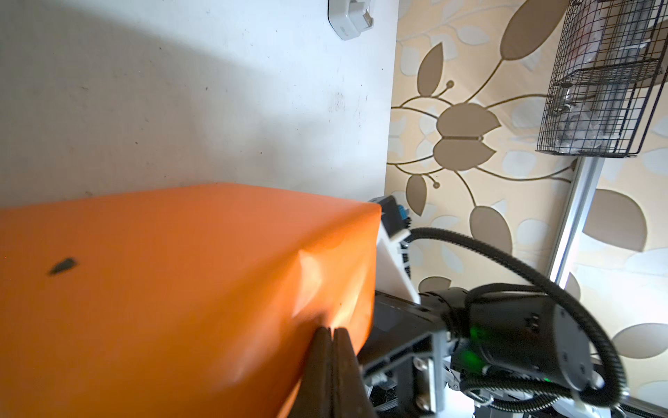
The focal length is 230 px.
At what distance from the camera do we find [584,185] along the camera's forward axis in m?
0.469

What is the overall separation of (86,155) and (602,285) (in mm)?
832

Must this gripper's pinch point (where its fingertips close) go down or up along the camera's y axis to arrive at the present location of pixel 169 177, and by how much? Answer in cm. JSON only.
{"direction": "up", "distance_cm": 7.0}

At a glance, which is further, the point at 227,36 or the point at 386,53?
the point at 386,53

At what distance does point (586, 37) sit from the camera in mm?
349

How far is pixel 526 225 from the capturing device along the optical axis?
21.70 inches

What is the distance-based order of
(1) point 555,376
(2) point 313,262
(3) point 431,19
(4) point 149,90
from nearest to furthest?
(2) point 313,262 → (4) point 149,90 → (1) point 555,376 → (3) point 431,19

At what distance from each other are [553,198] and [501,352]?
504mm

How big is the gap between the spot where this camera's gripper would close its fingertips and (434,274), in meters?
0.679

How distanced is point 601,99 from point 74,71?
0.584 m

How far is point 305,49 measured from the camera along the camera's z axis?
10.07 inches

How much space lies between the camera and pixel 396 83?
614mm

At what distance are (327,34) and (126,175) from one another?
10.48 inches

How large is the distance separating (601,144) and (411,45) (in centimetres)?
42.5

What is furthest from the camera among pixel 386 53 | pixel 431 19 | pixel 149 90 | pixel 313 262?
pixel 431 19

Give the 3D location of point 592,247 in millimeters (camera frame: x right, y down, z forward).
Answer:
(557, 78, 497)

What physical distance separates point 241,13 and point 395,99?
1.715 ft

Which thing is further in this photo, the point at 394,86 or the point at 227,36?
the point at 394,86

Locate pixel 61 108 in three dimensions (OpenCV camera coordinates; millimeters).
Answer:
(-126, -43, 107)

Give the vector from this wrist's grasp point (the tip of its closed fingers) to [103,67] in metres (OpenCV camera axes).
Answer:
(-0.116, -0.118, 0.024)

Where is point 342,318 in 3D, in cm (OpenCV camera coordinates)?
(0.4, 4.6, 10.5)

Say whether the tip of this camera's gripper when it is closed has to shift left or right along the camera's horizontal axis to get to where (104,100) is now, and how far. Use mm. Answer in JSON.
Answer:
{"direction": "left", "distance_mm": 118}

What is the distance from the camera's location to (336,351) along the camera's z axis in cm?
7.8

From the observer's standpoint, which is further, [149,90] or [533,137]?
[533,137]

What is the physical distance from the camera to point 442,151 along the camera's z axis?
23.65 inches

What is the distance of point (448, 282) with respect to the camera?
2.211 feet

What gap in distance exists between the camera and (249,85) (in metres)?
0.197
